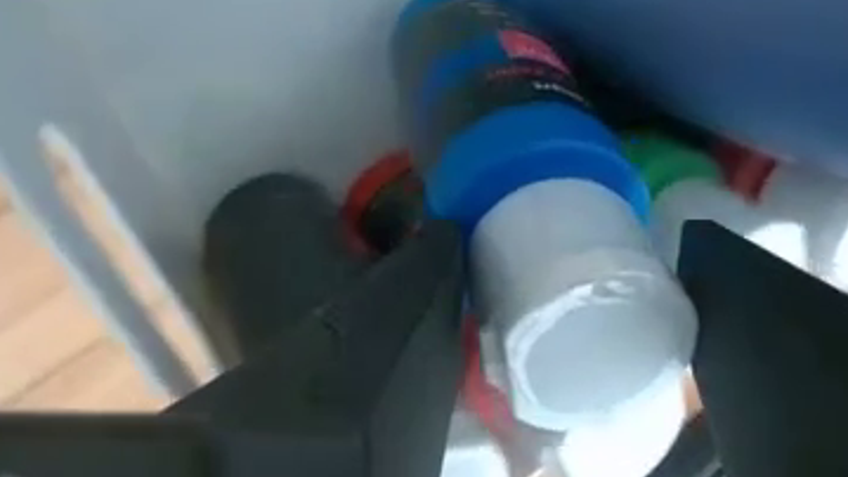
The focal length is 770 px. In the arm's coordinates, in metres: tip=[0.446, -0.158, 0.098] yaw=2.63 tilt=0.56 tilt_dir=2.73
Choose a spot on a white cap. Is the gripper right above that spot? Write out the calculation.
White cap: at (572, 277)
Where the gripper would land: (584, 287)
Error right in the image ≈ -0.012 m
Error up in the image ≈ 0.011 m
Image right, in the arm's axes = (cos(yaw), sin(yaw)) = (cos(2.63), sin(2.63)) = (-0.872, 0.490)
Image up, in the arm's axes = (-sin(yaw), cos(yaw)) = (-0.490, -0.872)
Move = error right * image right + error up * image up = -0.012 * (-0.872, 0.490) + 0.011 * (-0.490, -0.872) = (0.005, -0.015) m
New position = tip + move = (0.446, -0.158) + (0.005, -0.015) = (0.451, -0.173) m
Length of the move = sqrt(0.005^2 + (-0.015)^2) = 0.016 m
Lined up (within 0.02 m)? 0.016 < 0.02, so yes
